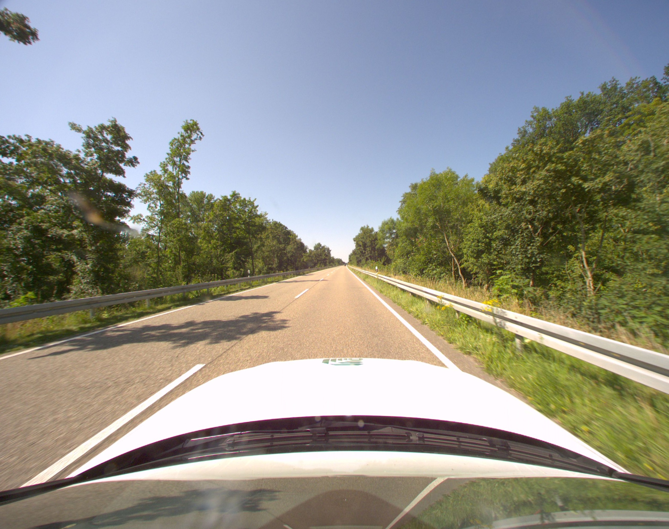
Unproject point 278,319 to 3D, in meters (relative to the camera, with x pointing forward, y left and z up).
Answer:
(7.21, 1.76, -1.60)

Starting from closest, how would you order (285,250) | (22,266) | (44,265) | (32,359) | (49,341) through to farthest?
(32,359)
(49,341)
(22,266)
(44,265)
(285,250)

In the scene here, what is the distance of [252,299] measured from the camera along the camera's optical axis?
11.7 m

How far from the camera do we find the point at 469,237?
12329 mm

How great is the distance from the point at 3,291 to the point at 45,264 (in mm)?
3478

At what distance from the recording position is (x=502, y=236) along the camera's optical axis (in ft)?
30.5

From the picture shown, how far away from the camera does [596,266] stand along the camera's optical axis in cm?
825

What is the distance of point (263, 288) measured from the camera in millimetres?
17472

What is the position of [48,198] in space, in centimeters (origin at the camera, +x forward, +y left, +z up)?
(970, 1128, 248)

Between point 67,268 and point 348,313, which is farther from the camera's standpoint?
point 67,268

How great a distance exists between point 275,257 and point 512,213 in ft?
127

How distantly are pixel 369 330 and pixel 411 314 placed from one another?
223 cm

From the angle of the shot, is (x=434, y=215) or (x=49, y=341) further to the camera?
(x=434, y=215)

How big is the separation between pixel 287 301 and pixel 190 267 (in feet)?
63.5

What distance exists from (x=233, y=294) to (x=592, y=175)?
15812mm

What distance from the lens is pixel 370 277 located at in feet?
74.9

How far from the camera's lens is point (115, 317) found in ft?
25.5

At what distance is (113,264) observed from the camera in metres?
11.9

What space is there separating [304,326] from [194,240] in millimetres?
21187

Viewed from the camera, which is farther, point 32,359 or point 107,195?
point 107,195

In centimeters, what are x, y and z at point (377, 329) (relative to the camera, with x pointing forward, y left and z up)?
(584, -90, -153)

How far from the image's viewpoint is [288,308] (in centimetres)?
893

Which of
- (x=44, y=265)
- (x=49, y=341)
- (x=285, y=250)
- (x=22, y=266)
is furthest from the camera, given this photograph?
(x=285, y=250)
